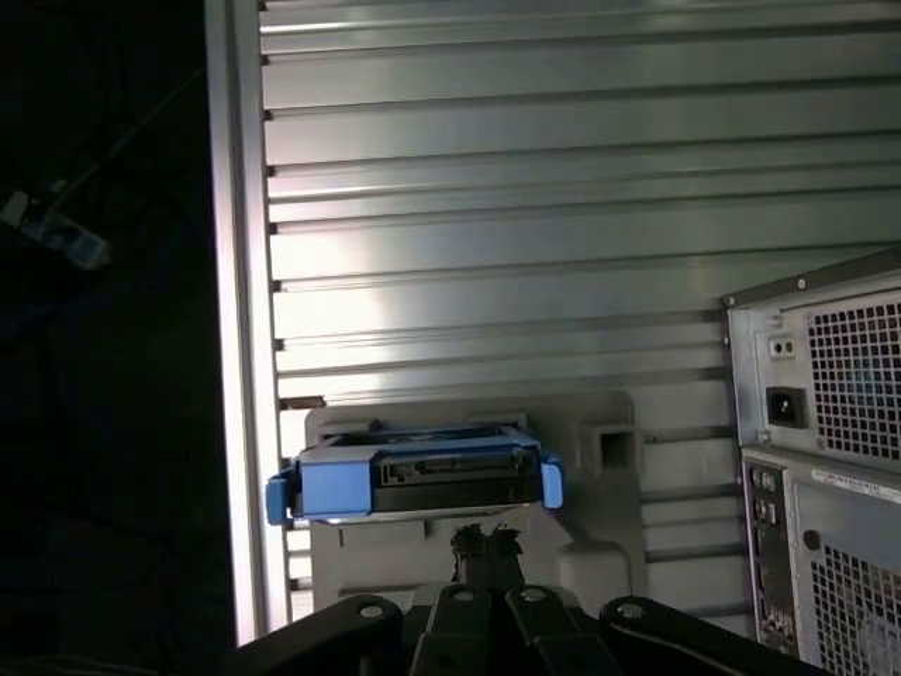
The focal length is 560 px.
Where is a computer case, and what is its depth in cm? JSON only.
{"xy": [832, 465], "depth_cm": 28.7}
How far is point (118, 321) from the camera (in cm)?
119.6
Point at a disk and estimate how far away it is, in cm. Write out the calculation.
Location: (414, 478)
Endpoints: (269, 481), (559, 462)
Size in pixels = sqrt((559 - 269)^2 + (481 - 462)^2) = 291 px
Actual size ≈ 10.9 cm
Distance = focal length * actual size / size in pixels = 560 * 10.9 / 291 = 21.0 cm
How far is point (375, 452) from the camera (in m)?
0.23
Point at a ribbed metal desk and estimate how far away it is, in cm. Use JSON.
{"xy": [494, 213], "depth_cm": 38.2}
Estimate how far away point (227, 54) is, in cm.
38.3
